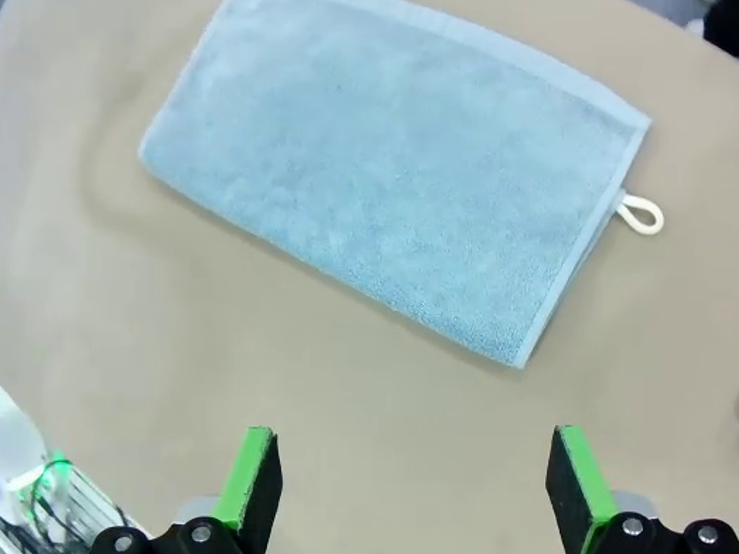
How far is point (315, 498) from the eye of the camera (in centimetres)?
37.6

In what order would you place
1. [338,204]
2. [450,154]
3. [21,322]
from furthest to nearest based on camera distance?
1. [21,322]
2. [338,204]
3. [450,154]

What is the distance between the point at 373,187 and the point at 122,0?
1.148ft

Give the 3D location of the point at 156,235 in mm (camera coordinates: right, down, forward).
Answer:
(-183, -37, 414)

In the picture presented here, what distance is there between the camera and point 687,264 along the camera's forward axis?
28.7 cm

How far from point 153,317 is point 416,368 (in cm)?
23.4

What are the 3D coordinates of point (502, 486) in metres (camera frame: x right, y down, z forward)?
(0.092, 0.146, 0.329)

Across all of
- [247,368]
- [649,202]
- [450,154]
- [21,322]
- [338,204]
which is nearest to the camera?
[649,202]

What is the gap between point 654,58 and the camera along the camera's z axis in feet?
0.946

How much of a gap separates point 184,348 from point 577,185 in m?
0.327

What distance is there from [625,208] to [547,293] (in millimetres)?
76

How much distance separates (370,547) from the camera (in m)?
0.363

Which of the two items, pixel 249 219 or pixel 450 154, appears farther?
pixel 249 219

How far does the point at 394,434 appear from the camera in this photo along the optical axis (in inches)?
13.90

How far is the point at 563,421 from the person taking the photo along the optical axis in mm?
315

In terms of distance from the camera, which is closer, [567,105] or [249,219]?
[567,105]

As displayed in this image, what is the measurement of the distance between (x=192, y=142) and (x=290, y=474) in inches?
11.01

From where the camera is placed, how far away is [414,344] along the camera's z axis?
347 mm

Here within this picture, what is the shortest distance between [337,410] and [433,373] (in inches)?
3.08

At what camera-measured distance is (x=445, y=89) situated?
0.333 meters

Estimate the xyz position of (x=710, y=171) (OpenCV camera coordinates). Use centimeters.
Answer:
(22.2, -7.3, 28.0)

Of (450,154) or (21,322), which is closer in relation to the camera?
(450,154)

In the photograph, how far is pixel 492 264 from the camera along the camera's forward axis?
1.064 ft
